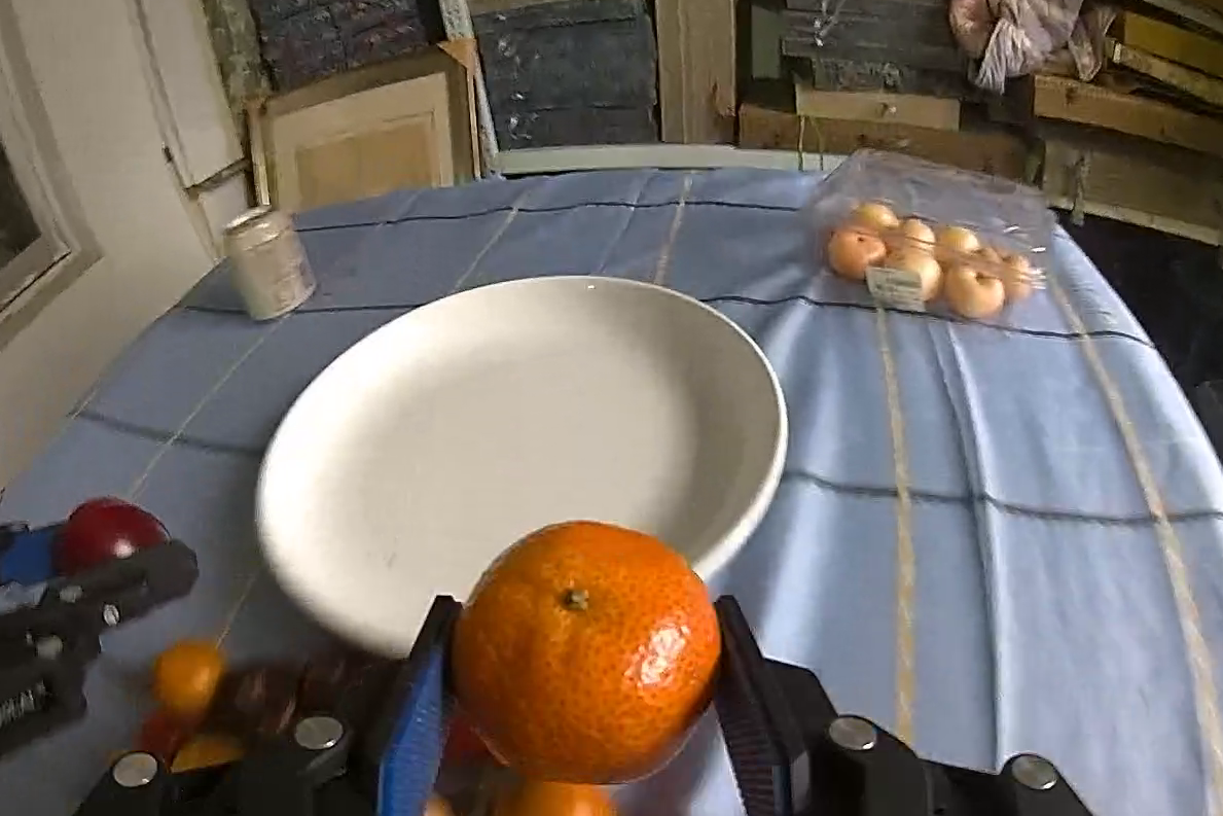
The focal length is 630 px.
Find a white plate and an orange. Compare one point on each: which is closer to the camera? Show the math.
White plate: pixel (498, 413), depth ~ 35.4 cm
Orange: pixel (583, 653), depth ~ 9.4 cm
Depths: 9.4 < 35.4
Answer: orange
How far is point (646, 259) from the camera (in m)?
0.471
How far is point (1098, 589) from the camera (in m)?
0.215
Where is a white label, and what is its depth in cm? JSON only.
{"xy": [898, 287], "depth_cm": 37.4}
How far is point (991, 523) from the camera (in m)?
0.254
